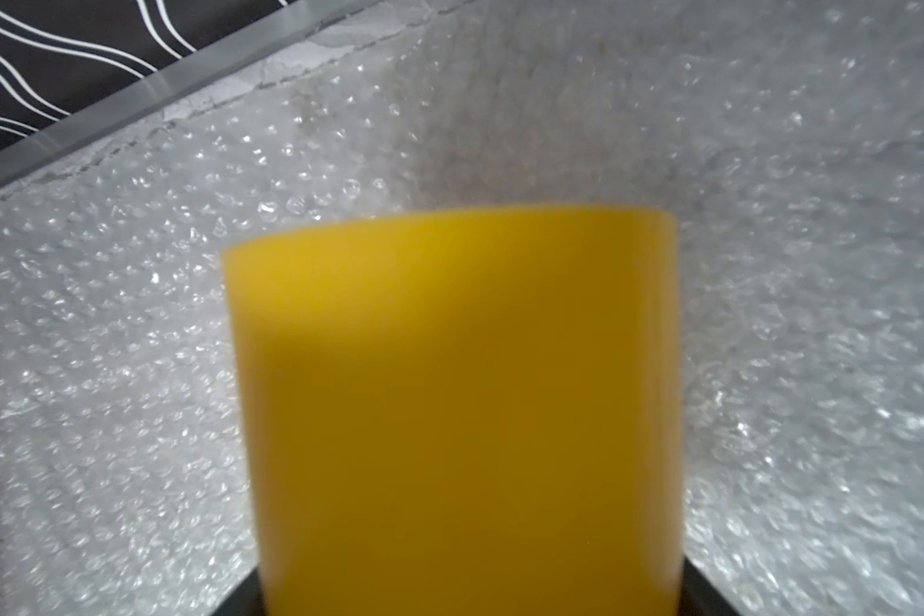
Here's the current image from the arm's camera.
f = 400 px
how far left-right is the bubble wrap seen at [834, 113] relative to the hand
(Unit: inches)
3.5in to the right
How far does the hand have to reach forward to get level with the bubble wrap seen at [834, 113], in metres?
0.050m
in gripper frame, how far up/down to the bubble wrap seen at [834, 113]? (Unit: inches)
3.4in up
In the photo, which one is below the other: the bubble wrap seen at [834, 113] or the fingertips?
the fingertips
